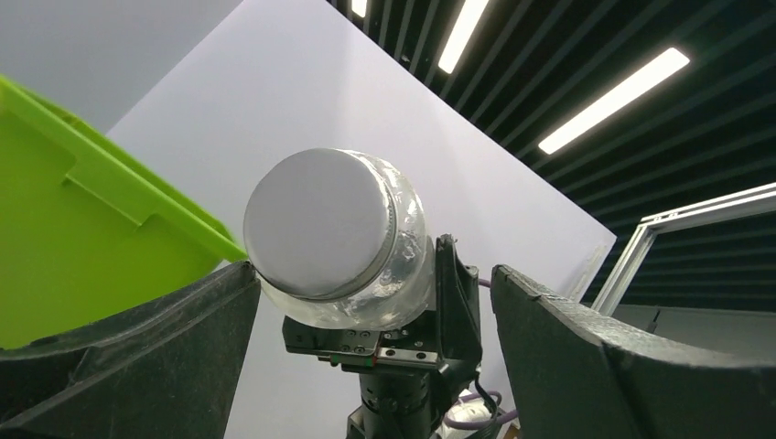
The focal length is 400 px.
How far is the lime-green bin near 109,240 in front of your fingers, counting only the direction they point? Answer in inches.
5.9 inches
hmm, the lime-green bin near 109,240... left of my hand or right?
left
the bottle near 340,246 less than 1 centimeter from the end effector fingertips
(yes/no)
no
